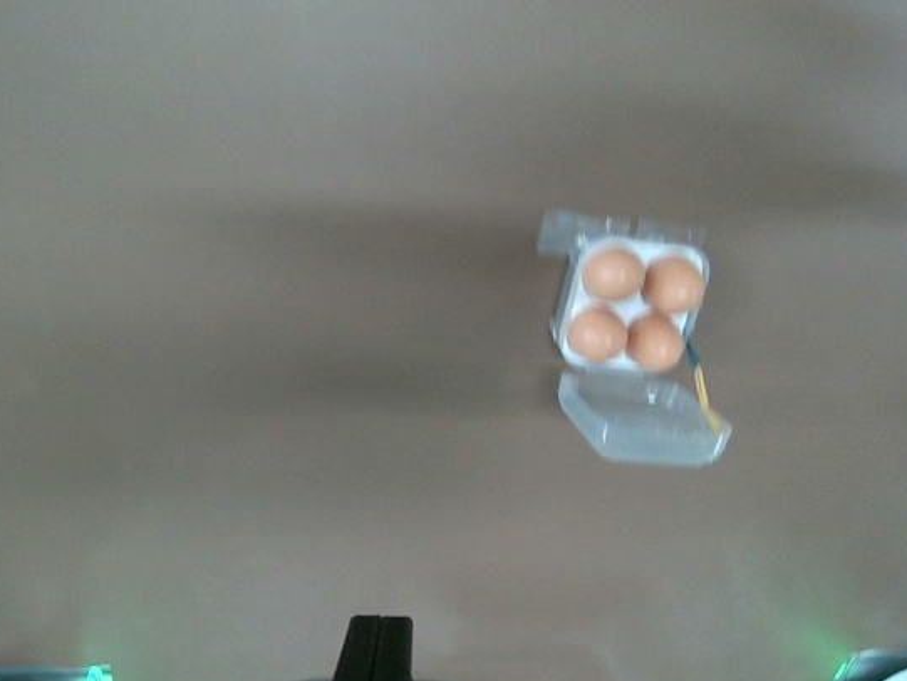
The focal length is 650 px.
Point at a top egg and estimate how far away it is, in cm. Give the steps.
Pixel: (612, 275)
Edges: (584, 274), (644, 274)
Size in the image = 644 - 584 = 60 px
Actual size ≈ 4.3 cm
Depth = focal length × actual size / size in the image = 650 × 4.3 / 60 = 46.6 cm
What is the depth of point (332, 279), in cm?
47.4
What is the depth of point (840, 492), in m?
0.643
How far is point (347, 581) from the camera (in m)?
0.612
